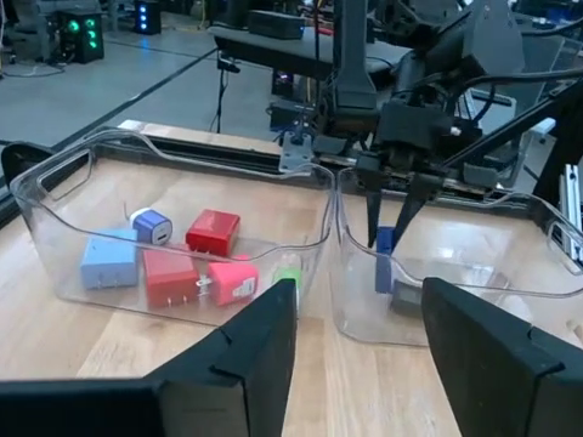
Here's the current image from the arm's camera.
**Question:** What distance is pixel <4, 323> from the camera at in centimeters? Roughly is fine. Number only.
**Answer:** 34

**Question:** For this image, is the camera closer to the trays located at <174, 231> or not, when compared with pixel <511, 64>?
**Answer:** No.

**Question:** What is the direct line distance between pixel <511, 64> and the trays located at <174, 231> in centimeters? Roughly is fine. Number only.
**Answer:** 39

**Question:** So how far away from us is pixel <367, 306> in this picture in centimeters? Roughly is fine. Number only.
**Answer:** 34

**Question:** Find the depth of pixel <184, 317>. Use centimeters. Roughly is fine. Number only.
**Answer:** 36

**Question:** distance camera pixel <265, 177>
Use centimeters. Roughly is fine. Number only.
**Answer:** 61

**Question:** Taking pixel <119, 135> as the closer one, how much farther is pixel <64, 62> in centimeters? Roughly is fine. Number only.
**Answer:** 375

